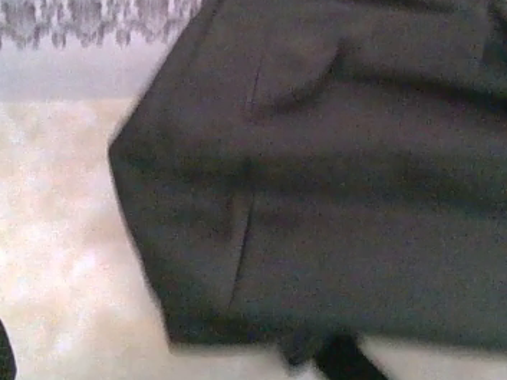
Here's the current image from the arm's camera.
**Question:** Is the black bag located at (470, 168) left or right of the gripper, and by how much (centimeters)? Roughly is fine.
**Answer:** 7 cm right.

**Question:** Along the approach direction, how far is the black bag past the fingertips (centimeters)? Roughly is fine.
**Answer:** 11 cm.

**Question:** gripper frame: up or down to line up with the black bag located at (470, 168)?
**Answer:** Down.

